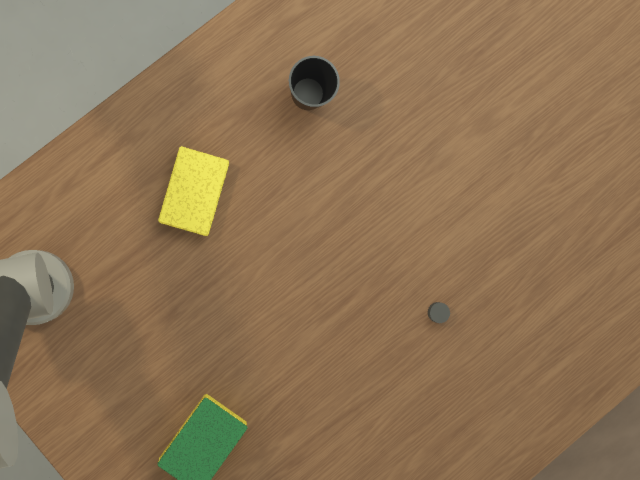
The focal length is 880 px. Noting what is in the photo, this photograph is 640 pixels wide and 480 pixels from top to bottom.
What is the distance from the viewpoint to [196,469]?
1212 millimetres

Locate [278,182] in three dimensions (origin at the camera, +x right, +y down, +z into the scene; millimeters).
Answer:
(-60, -83, 1271)

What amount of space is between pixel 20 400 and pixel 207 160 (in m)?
0.42

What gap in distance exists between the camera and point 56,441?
1.23 meters

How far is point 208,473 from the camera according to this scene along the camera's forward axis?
1.21 meters

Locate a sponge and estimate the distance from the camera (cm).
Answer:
[203, 441], 121.4 cm

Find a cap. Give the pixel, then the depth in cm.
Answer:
[438,312], 127.6 cm

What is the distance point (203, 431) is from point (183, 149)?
1.289 feet

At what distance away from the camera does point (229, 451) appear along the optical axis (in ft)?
4.00

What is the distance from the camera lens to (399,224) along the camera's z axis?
4.230 feet

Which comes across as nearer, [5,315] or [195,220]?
[5,315]

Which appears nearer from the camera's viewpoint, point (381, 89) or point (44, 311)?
point (44, 311)

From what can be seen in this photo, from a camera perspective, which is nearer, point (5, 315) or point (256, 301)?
point (5, 315)

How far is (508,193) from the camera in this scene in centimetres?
130.8

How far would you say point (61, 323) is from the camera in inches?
48.58

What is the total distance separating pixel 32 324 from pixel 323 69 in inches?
20.91

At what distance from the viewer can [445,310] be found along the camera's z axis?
1277 millimetres

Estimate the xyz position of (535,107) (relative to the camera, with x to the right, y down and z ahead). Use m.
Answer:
(0.322, -0.198, 1.316)

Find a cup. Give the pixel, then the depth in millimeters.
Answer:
(313, 82), 1276 millimeters

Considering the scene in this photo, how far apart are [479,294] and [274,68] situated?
1.467 ft
